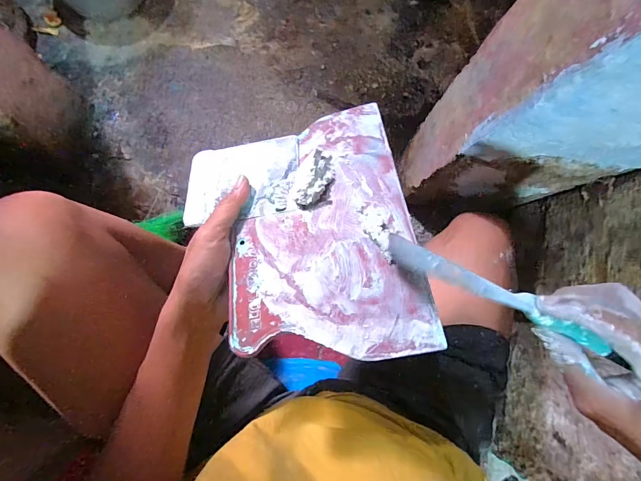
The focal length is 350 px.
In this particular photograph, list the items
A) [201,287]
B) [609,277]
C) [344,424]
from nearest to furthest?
[201,287] < [344,424] < [609,277]

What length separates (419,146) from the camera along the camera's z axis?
0.615m

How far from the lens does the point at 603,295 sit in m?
0.231

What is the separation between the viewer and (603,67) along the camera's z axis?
24.6 cm

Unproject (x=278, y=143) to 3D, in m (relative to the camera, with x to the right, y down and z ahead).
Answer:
(-0.038, -0.088, 0.316)

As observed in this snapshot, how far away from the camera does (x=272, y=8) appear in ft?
2.626

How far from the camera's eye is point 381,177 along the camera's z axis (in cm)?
27.8

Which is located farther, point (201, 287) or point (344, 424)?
point (344, 424)

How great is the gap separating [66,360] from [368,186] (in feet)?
0.927

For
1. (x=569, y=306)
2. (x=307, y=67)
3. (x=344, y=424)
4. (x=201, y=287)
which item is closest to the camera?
(x=569, y=306)

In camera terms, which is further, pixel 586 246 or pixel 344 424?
pixel 586 246

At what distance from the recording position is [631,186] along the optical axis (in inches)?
16.12

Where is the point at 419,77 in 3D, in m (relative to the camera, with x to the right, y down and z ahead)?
(0.225, -0.373, 0.806)

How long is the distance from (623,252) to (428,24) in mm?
674

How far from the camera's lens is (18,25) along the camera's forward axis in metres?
0.688

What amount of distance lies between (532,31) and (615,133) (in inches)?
4.79

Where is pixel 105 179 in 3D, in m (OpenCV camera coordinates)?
(-0.428, -0.121, 0.693)

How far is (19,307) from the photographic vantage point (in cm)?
25.0

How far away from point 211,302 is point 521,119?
32.6 cm

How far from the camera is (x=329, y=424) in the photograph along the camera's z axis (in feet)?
1.184

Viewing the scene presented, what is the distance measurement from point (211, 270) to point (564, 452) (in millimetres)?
588

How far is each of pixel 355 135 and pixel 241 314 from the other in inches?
6.86

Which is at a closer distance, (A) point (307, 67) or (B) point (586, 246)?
(B) point (586, 246)
